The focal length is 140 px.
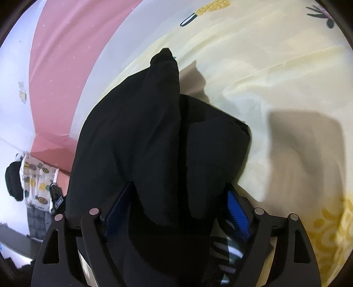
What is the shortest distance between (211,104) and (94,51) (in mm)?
569

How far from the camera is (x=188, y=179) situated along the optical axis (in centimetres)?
9.4

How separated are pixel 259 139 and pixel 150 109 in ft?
0.322

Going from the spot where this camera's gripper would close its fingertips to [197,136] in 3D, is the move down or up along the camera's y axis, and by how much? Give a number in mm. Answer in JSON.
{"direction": "up", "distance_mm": 46}

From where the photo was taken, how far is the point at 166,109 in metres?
0.112

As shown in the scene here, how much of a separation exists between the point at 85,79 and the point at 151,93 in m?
0.636

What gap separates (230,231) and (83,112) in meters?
0.941

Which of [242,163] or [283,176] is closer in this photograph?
[283,176]

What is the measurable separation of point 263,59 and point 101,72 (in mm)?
631

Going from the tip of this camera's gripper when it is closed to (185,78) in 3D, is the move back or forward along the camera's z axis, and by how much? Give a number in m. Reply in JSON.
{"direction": "forward", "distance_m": 0.069}

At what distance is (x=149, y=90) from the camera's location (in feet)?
0.423

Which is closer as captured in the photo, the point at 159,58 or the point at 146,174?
the point at 146,174

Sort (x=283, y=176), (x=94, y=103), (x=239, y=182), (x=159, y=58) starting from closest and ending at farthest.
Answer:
(x=283, y=176), (x=239, y=182), (x=159, y=58), (x=94, y=103)

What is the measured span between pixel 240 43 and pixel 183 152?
18.4cm

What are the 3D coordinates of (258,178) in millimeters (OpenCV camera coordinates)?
(63, 23, 88)

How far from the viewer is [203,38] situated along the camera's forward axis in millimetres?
204

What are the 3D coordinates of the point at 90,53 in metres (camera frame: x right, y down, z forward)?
(-0.361, -0.401, 0.387)

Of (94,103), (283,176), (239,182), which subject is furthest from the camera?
(94,103)

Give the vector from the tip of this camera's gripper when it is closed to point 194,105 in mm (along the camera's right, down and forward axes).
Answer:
(19, -80, 7)

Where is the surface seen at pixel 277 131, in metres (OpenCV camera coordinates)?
(0.082, -0.014, 0.087)

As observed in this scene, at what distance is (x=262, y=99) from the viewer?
10.3 centimetres

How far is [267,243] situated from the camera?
0.041 m

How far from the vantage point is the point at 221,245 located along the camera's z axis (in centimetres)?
8.3

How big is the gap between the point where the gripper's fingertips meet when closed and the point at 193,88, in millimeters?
132

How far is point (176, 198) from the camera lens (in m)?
0.090

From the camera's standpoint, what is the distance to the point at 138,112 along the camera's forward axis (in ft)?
0.410

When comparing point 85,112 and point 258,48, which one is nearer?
point 258,48
